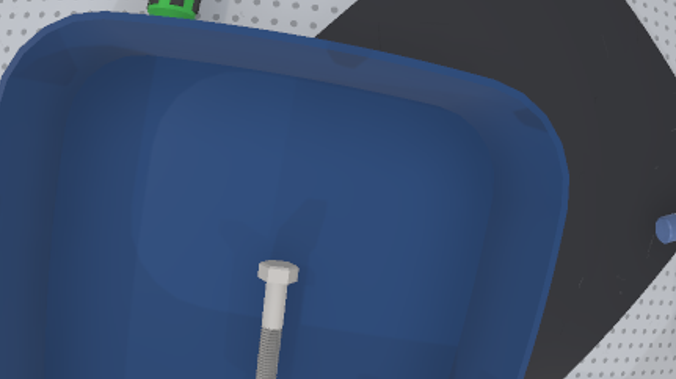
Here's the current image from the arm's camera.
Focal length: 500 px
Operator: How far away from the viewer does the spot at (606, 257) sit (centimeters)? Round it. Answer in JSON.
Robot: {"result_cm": 25}
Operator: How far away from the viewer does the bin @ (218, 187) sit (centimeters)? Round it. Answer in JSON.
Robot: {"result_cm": 22}
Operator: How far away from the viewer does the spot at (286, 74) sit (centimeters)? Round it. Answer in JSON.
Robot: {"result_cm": 22}
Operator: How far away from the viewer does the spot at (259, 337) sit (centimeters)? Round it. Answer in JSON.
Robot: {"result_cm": 23}
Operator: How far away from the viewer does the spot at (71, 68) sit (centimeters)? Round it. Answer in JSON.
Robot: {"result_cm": 19}
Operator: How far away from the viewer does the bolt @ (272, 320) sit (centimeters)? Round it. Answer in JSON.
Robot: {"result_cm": 22}
